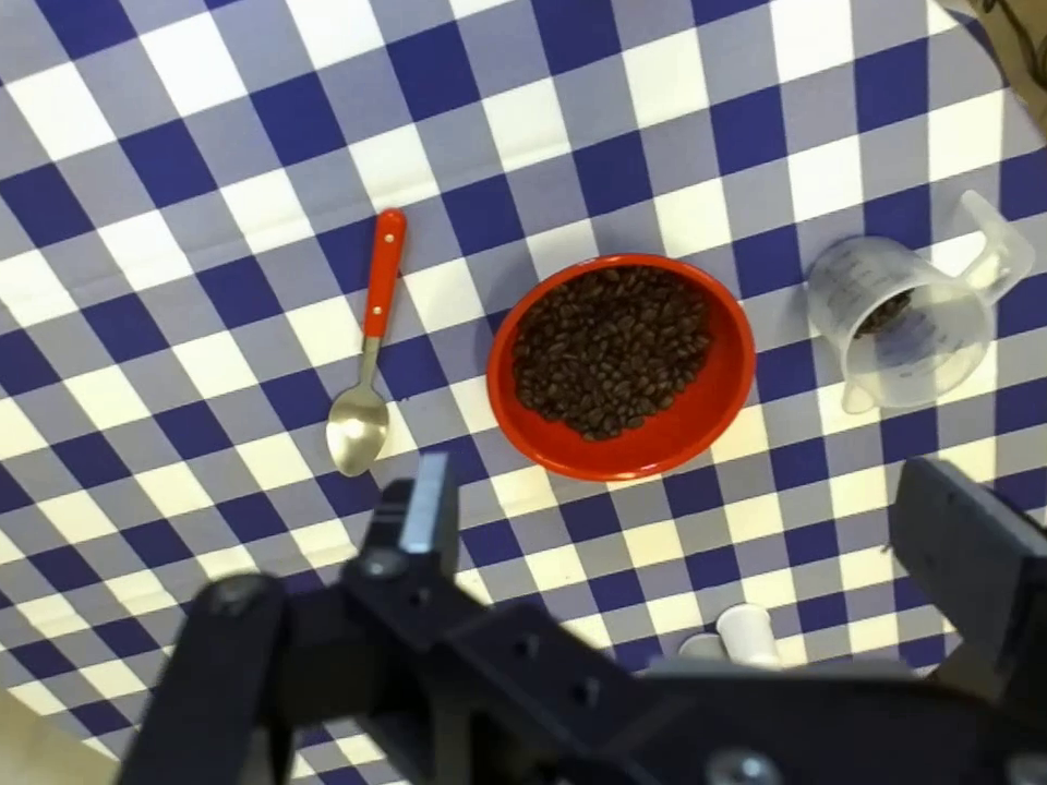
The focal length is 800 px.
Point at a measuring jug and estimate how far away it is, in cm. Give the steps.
Position in the image: (927, 355)
Edges: (830, 343), (1029, 266)
Size in the image = sqrt((1029 - 830)**2 + (343 - 266)**2) = 213 px
True size ~ 13.1 cm
Distance = focal length * true size / size in the image = 800 * 13.1 / 213 = 49.2 cm
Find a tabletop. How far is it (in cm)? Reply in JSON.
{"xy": [152, 360], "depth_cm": 53.2}
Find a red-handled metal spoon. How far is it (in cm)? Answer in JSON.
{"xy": [370, 348], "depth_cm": 52.6}
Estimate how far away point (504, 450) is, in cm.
58.0
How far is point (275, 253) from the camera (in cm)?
49.3
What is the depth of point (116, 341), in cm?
52.3
